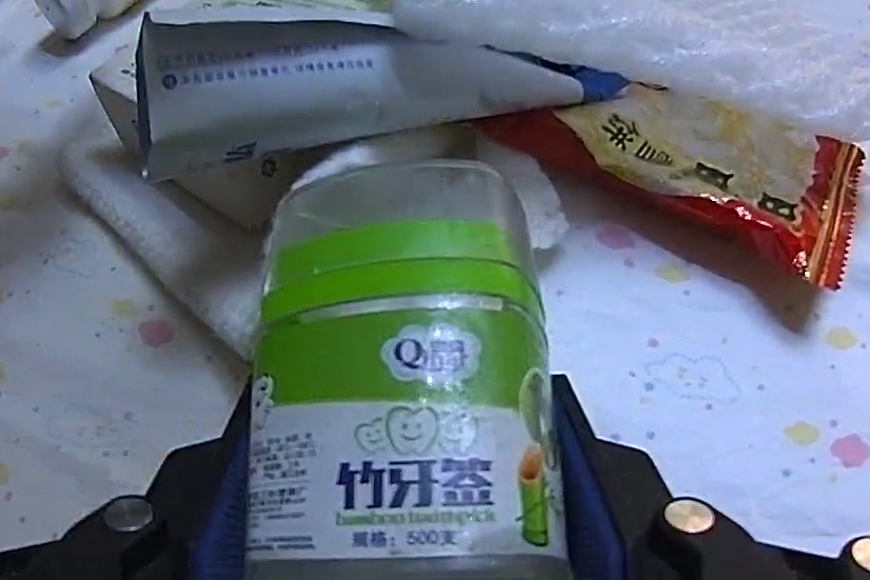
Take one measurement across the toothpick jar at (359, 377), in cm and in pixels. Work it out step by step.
Real span ≈ 4.5 cm
Edge pixels: (251, 386), (548, 363)
Span in pixels = √((548 - 251)² + (386 - 363)²) = 298 px
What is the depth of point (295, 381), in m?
0.09
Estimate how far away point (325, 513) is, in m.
0.08
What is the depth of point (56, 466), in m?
0.13
